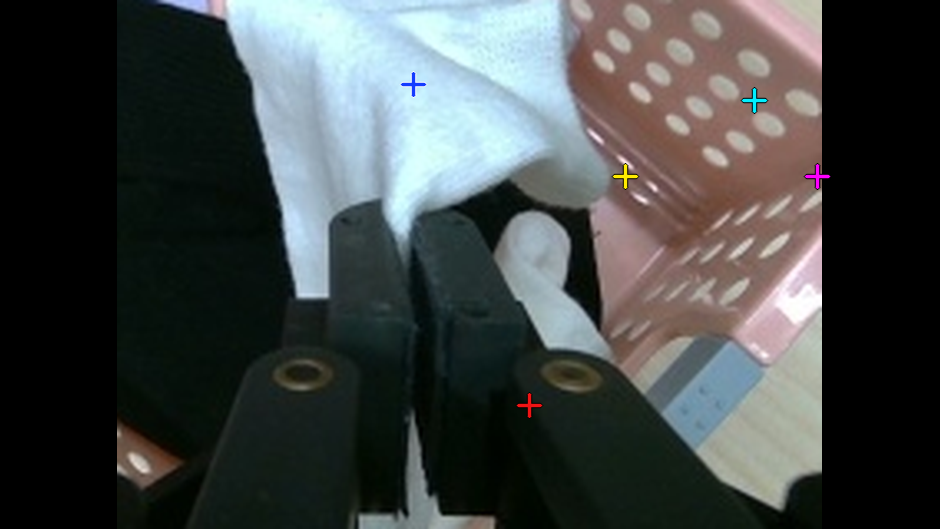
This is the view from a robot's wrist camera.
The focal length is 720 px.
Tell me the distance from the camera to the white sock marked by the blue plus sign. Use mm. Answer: 120 mm.
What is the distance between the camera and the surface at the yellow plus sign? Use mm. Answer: 254 mm.
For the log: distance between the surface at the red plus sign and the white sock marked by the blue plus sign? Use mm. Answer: 67 mm.
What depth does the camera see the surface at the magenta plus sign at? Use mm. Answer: 197 mm.
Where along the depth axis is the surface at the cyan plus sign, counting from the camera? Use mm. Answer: 203 mm.
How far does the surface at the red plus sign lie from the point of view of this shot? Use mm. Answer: 71 mm.
